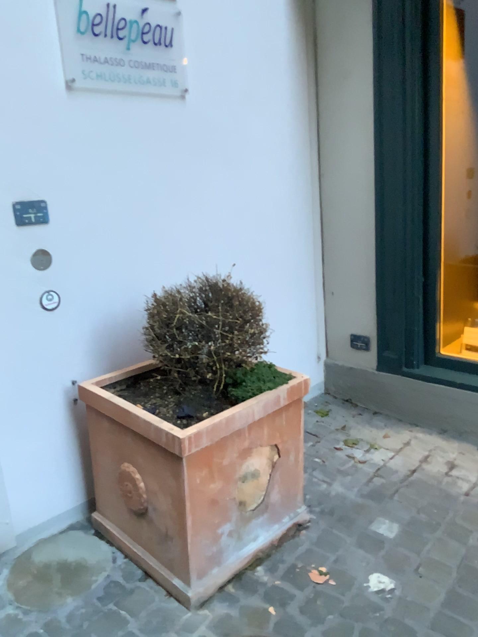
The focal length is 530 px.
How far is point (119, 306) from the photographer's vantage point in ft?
6.46

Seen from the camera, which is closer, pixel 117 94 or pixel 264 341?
pixel 117 94

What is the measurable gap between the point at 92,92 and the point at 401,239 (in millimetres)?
1469

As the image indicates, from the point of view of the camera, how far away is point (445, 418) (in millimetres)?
2439

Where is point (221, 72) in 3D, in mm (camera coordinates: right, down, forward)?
(-68, -996, 2189)

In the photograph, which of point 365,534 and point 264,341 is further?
point 264,341

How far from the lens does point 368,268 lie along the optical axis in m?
2.60

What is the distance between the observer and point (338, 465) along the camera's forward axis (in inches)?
87.2

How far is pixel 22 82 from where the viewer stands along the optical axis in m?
1.63

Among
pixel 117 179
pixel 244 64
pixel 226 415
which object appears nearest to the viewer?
pixel 226 415

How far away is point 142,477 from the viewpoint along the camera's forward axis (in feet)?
5.26

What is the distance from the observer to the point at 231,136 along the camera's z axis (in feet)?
7.44

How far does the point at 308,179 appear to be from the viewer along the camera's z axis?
266cm

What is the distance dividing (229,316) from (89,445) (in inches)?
27.5

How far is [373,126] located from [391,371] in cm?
117

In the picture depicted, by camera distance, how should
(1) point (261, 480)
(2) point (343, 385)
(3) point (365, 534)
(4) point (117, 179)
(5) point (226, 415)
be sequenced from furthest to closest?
(2) point (343, 385), (4) point (117, 179), (3) point (365, 534), (1) point (261, 480), (5) point (226, 415)

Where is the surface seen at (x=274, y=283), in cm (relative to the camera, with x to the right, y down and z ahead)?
(18, -14, 257)

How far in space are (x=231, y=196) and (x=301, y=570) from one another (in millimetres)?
1484

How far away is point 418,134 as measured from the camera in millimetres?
2305

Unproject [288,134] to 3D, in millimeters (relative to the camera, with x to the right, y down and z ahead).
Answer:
(243, -847, 2516)

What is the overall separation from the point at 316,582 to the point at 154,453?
632 millimetres

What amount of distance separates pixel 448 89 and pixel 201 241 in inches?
71.8

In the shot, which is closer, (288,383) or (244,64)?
(288,383)
